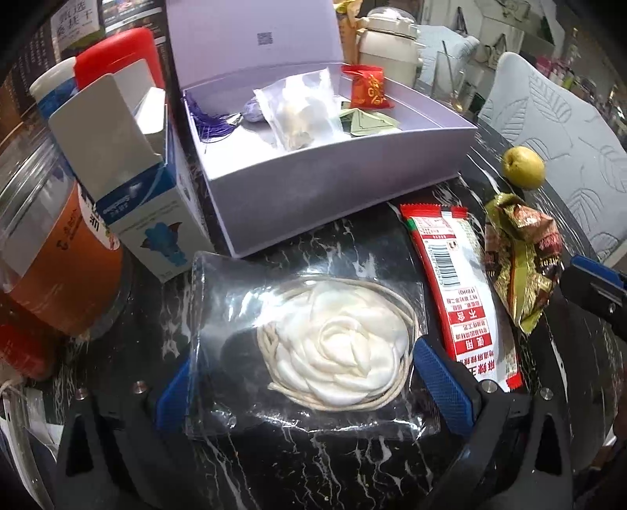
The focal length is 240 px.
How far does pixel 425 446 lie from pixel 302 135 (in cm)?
24.1

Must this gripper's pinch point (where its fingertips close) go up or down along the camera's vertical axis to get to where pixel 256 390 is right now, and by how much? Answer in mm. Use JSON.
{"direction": "down", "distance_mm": 23}

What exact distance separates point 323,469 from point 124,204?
0.148 meters

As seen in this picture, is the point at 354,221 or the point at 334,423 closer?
the point at 334,423

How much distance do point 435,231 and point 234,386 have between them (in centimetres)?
15.0

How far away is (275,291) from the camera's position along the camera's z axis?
119mm

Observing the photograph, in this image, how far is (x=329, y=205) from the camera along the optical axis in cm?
14.3

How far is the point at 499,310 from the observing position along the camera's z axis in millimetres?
113

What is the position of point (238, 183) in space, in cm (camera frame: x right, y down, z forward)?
(-3.3, -3.7, 10.1)

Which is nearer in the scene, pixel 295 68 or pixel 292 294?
pixel 292 294

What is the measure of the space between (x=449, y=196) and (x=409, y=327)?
0.135m

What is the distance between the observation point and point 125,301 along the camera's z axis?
0.119m

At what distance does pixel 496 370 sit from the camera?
0.097 m

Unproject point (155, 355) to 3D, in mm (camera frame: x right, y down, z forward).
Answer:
(-87, 50, 106)

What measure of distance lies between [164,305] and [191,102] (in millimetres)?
223

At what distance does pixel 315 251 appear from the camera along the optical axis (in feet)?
0.473

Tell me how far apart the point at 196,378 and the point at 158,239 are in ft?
0.237

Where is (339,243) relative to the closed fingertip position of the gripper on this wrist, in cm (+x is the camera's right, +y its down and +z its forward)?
(1.7, -4.8, 1.7)

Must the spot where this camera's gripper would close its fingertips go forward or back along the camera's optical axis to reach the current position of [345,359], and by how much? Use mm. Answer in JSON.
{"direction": "back", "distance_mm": 38}

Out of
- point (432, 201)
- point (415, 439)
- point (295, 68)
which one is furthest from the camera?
point (295, 68)

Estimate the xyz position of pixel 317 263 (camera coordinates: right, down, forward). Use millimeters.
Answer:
(3, -1, 140)

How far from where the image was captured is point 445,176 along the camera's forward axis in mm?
184

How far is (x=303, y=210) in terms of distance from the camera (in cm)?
13.5

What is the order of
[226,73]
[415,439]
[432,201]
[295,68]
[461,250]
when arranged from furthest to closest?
[295,68] → [226,73] → [432,201] → [461,250] → [415,439]

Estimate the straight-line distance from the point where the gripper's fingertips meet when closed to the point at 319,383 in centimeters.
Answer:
4.1

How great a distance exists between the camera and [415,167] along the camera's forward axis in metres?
0.154

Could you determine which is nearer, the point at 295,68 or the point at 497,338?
the point at 497,338
